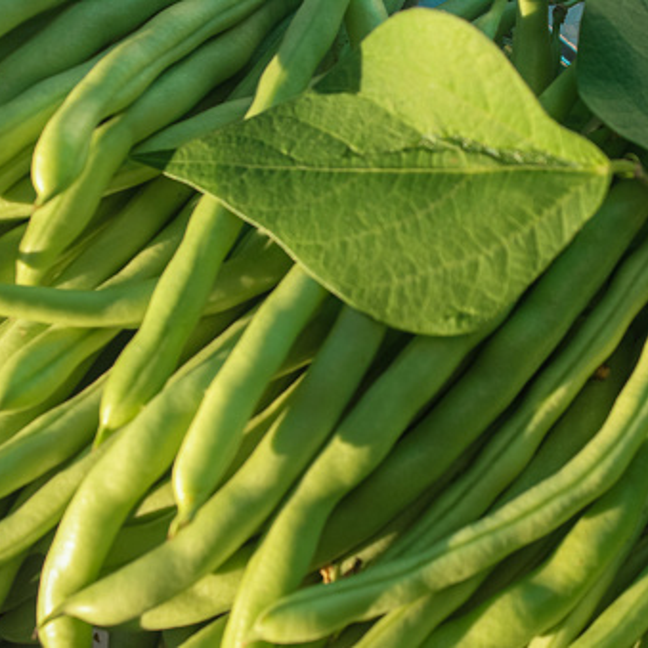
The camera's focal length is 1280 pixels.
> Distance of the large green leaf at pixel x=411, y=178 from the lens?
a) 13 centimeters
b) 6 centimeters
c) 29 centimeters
c)
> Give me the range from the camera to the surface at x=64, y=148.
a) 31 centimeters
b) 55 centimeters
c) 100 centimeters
a)
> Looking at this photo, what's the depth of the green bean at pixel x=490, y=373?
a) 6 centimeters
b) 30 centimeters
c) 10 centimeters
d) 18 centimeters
b)
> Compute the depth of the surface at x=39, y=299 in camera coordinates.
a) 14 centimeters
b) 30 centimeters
b)
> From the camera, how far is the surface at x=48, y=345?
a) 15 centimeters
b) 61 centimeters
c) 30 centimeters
c)
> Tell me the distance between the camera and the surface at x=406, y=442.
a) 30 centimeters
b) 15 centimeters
a)
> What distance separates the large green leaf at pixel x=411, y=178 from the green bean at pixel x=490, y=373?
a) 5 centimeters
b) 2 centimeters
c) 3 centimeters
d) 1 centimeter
a)
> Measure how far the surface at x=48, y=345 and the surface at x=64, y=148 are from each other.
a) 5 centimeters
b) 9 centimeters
a)
